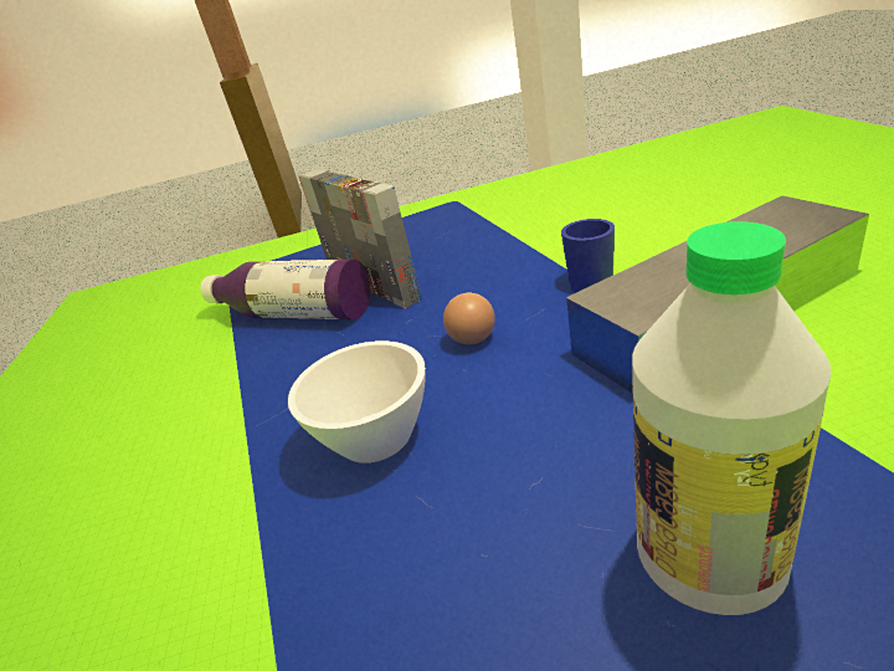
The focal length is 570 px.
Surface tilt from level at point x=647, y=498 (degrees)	90
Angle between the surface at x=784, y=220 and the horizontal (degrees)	0
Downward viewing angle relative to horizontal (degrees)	32
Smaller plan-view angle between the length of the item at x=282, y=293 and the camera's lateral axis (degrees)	20
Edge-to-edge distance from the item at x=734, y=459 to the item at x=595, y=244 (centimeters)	22.7
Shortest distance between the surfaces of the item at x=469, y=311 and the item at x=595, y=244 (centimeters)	8.5
